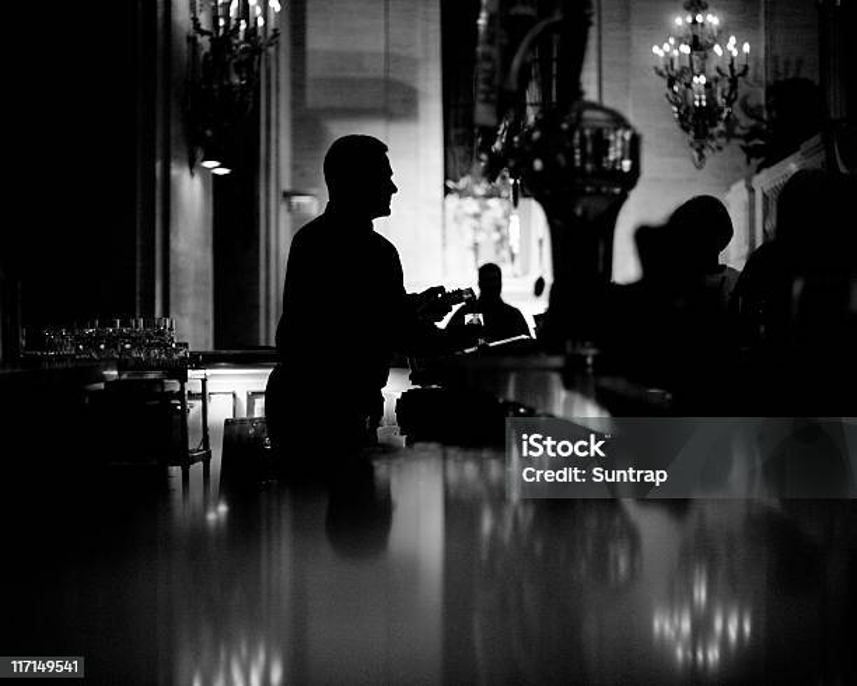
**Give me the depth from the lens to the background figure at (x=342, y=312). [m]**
4.516 m

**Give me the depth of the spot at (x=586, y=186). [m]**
2.839 m

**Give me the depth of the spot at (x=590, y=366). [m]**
2.804 m

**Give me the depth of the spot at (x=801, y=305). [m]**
3.247 m

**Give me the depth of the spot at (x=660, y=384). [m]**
2.830 m

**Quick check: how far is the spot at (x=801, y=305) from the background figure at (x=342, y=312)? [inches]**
63.9 in

